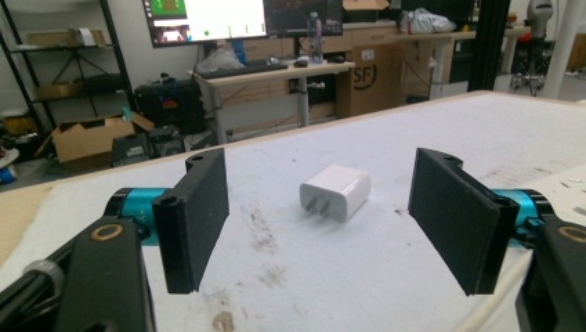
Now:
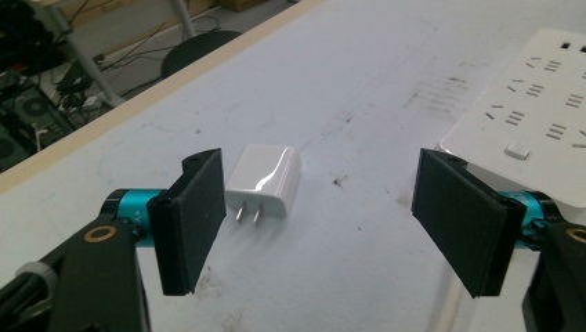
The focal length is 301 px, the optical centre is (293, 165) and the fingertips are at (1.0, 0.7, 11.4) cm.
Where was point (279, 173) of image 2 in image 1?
[350, 183]
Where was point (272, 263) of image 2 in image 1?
[323, 246]
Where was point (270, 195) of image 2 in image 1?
[338, 192]
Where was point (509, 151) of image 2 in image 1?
[579, 209]
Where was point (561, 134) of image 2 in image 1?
out of view
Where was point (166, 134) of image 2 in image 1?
[269, 157]
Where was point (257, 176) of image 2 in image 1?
[332, 181]
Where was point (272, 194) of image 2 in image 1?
[340, 192]
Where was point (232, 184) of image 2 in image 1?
[311, 181]
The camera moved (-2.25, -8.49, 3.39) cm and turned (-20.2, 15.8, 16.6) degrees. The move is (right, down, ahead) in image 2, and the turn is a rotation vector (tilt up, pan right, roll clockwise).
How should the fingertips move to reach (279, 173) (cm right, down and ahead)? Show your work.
Same point in image 1: (350, 183)
Lens distortion: small
With the camera's turn undone = (350, 183) rotated by (20.2, -15.8, -16.6) degrees = (254, 70)
Disparity in y = 70 - 173 = -103 px
Pixels from centre = 70 - 165 = -95 px
Depth = (focal length · move down - pixels from centre · move ahead) / disparity = (301 · (-8.49) - (-95) · 3.39) / (-103) = (-2555.49 - (-322.05)) / (-103) = -2233.44 / (-103) = 21.7 cm
Right of the camera = (x - centre x) · depth / focal length = (279 - 293) · 21.7 / 301 = -1.0 cm
Down from the camera = (y - centre y) · depth / focal length = (173 - 165) · 21.7 / 301 = 0.6 cm
Offset = (right, down, depth) - fingertips = (-1.0, 0.6, 21.7) - (1.0, 0.7, 11.4) = (-2.0, -0.1, 10.3) cm
Would the fingertips close on that exact spot? no
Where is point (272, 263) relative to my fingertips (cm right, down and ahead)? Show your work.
Same point in image 1: (323, 246)
Lens distortion: small
With the camera's turn undone = (323, 246) rotated by (20.2, -15.8, -16.6) degrees = (246, 139)
Disparity in y = 139 - 263 = -124 px
Pixels from centre = 139 - 165 = -26 px
Depth = (focal length · move down - pixels from centre · move ahead) / disparity = (301 · (-8.49) - (-26) · 3.39) / (-124) = (-2555.49 - (-88.14)) / (-124) = -2467.35 / (-124) = 19.9 cm
Right of the camera = (x - centre x) · depth / focal length = (272 - 293) · 19.9 / 301 = -1.4 cm
Down from the camera = (y - centre y) · depth / focal length = (263 - 165) · 19.9 / 301 = 6.5 cm
Offset = (right, down, depth) - fingertips = (-1.4, 6.5, 19.9) - (1.0, 0.7, 11.4) = (-2.4, 5.8, 8.5) cm
Would the fingertips close on that exact spot? no
